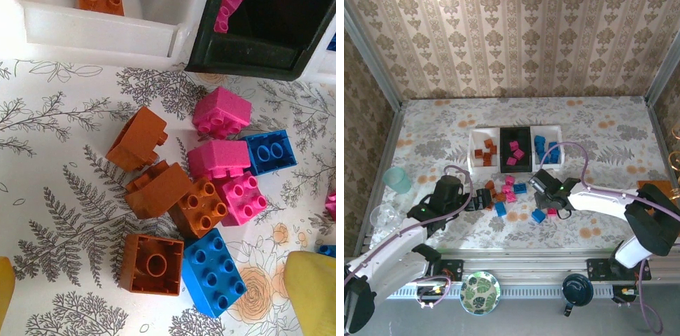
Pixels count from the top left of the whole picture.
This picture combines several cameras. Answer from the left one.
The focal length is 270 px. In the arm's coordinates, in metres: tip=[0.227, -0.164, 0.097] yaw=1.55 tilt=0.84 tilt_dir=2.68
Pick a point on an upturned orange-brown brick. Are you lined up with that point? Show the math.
Upturned orange-brown brick: at (153, 262)
Spot straight below the gripper: (90, 260)
Offset right in the picture ≈ 0.035 m
Offset up in the picture ≈ -0.002 m
Picture right, in the arm's axes = (cos(yaw), sin(yaw)) = (cos(1.55), sin(1.55)) = (0.021, 1.000)
Picture up, in the arm's axes = (-sin(yaw), cos(yaw)) = (-1.000, 0.021)
Move = offset right × picture right + offset up × picture up = 0.035 × (0.021, 1.000) + (-0.002) × (-1.000, 0.021) = (0.003, 0.035) m
Goal = tip + move = (0.227, -0.164) + (0.003, 0.035) = (0.230, -0.129) m
Length of the move = √(0.003² + 0.035²) = 0.035 m
Lined up (within 0.02 m)? 0.035 ≥ 0.02, so no
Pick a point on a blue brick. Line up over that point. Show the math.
Blue brick: at (214, 272)
Spot straight below the gripper: (90, 260)
Offset right in the picture ≈ 0.077 m
Offset up in the picture ≈ -0.009 m
Picture right, in the arm's axes = (cos(yaw), sin(yaw)) = (cos(1.55), sin(1.55)) = (0.021, 1.000)
Picture up, in the arm's axes = (-sin(yaw), cos(yaw)) = (-1.000, 0.021)
Move = offset right × picture right + offset up × picture up = 0.077 × (0.021, 1.000) + (-0.009) × (-1.000, 0.021) = (0.011, 0.077) m
Goal = tip + move = (0.227, -0.164) + (0.011, 0.077) = (0.238, -0.087) m
Length of the move = √(0.011² + 0.077²) = 0.078 m
Lined up already (within 0.02 m)? 0.078 ≥ 0.02, so no
